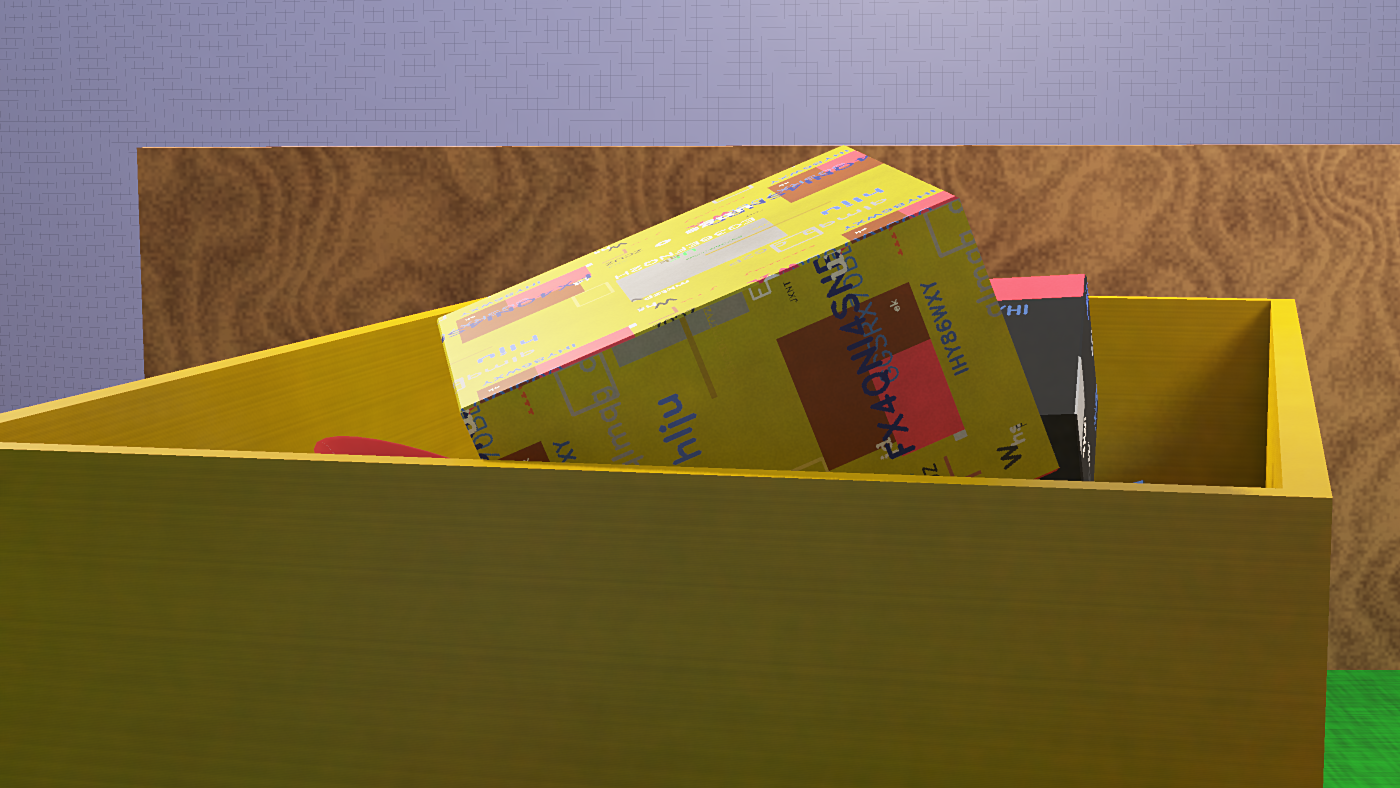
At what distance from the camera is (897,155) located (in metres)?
1.238

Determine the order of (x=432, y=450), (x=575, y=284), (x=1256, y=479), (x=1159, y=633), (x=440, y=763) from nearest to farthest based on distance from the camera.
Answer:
(x=1159, y=633) < (x=440, y=763) < (x=575, y=284) < (x=432, y=450) < (x=1256, y=479)

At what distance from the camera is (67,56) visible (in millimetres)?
4658

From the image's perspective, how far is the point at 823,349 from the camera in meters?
0.630

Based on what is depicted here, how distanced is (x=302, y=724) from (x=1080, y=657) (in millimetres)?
213

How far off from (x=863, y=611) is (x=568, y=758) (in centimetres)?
9.1

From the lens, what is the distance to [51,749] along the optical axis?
0.637 meters

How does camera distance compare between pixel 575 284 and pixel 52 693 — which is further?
pixel 575 284

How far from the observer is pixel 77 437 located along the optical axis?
72.7 cm

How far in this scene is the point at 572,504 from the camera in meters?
0.590

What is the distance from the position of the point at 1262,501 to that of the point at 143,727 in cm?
31.1

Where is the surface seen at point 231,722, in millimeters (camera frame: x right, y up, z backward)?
(-130, -91, -622)

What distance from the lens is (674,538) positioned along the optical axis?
0.585m

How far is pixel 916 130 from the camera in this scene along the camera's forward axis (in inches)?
164.00

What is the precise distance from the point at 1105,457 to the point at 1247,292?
166 millimetres

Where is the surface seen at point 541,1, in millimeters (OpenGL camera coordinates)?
(-307, 760, -4346)

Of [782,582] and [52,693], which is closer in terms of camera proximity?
[782,582]
